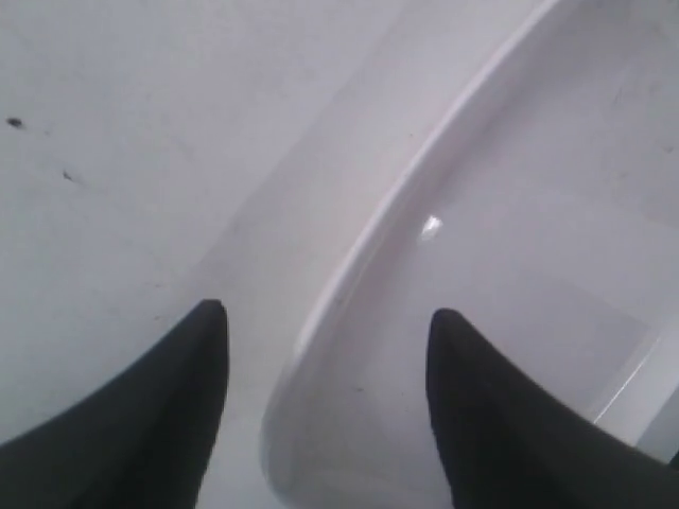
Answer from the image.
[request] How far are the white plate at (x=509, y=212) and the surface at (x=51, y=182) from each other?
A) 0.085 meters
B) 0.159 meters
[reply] B
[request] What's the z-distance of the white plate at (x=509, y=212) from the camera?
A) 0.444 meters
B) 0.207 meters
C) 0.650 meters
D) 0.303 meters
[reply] B
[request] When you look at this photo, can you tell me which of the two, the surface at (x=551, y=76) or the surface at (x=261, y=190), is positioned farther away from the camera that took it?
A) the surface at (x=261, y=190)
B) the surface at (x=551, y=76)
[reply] B
